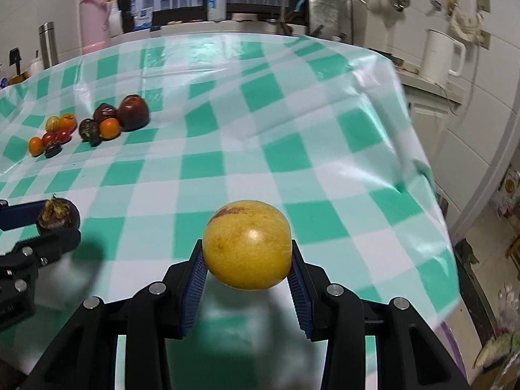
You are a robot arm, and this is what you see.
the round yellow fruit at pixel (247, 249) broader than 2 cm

yes

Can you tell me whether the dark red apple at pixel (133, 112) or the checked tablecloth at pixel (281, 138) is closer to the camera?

the checked tablecloth

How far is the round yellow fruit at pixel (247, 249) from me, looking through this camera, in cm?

8.9 cm

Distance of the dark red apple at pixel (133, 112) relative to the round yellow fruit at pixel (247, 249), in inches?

14.8 in

